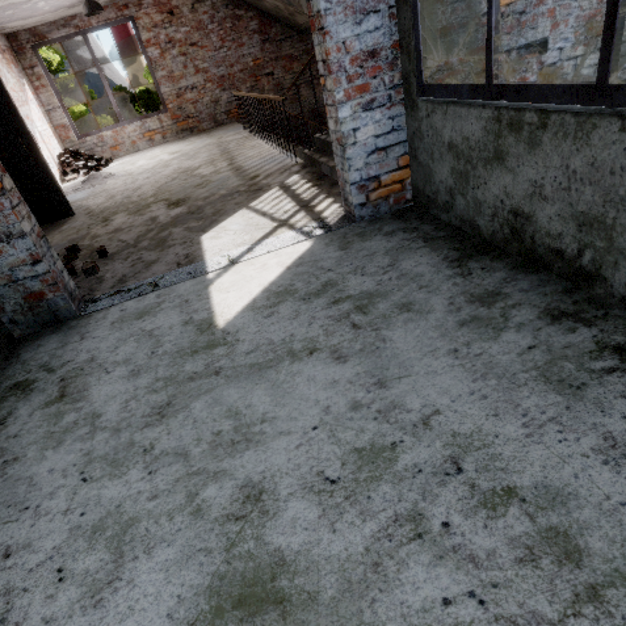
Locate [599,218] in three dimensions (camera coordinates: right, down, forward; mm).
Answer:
(1270, -412, 1973)

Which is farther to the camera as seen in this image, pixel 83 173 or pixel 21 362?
pixel 83 173

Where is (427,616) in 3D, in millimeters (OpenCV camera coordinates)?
(308, 824, 1103)

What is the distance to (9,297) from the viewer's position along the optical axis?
308 centimetres

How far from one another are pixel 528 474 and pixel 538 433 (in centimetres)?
19

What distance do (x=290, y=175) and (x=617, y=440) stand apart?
4806 mm

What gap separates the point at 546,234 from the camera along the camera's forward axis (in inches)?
91.0

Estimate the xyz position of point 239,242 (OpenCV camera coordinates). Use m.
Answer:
(-0.68, -0.64, 3.87)

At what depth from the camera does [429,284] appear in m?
2.54

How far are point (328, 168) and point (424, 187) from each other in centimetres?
184

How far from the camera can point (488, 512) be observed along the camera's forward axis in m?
1.31

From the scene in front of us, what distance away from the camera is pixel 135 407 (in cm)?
215

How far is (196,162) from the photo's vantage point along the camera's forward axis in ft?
26.7

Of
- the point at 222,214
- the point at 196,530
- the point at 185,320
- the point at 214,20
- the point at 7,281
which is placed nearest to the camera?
the point at 196,530

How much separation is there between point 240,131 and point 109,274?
7.36 m

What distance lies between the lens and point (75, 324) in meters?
3.19

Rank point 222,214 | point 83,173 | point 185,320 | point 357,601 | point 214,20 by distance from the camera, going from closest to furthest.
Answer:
1. point 357,601
2. point 185,320
3. point 222,214
4. point 83,173
5. point 214,20

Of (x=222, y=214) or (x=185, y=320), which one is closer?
(x=185, y=320)

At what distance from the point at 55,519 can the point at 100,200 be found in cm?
679

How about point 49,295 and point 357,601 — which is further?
point 49,295

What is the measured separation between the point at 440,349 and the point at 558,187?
98 centimetres

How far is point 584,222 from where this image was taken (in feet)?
6.74

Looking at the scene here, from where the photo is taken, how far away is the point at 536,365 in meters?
1.81
